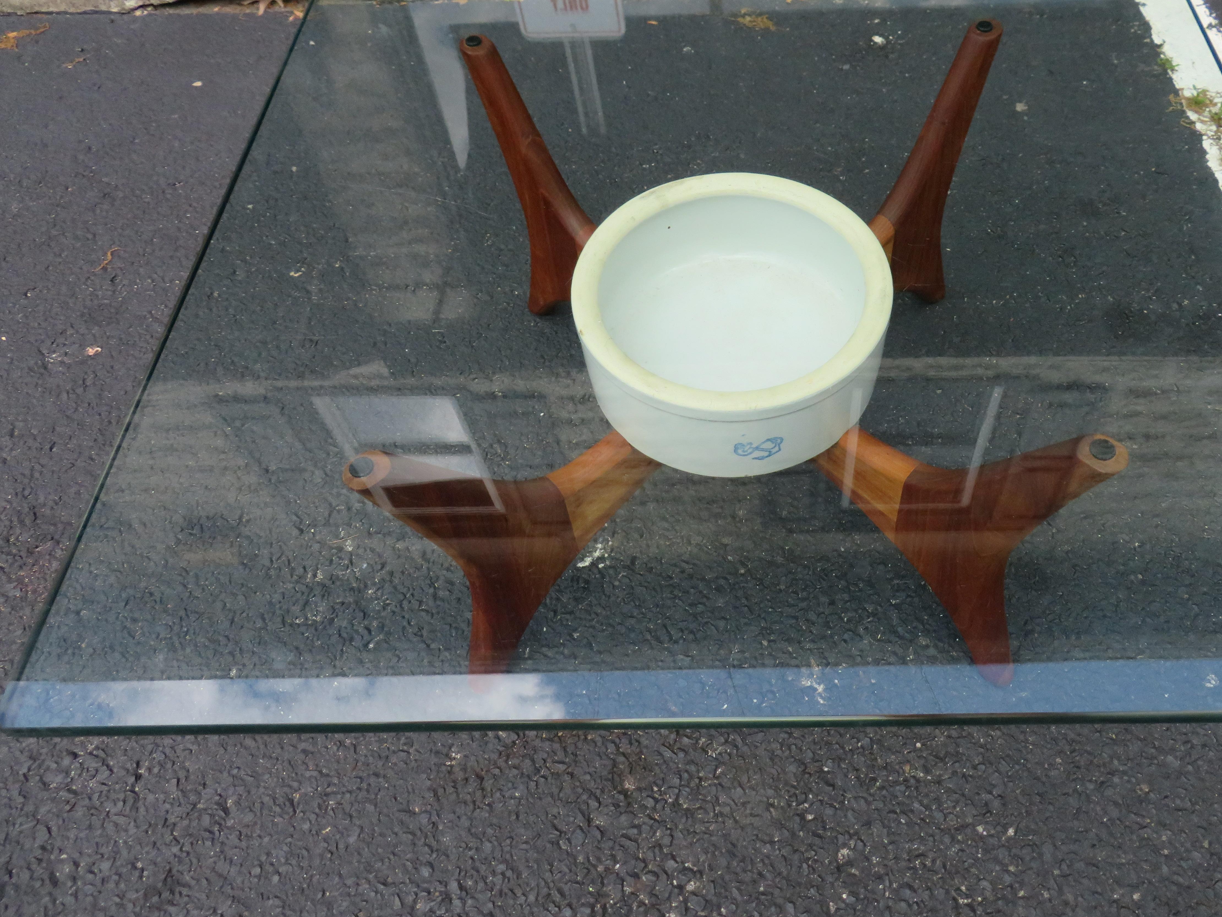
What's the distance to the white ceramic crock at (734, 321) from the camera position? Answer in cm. 90.7 cm
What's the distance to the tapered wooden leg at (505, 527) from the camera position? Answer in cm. 86.2 cm
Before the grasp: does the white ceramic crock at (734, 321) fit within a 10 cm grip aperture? No
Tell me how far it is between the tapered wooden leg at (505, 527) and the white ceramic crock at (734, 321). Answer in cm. 24.3 cm
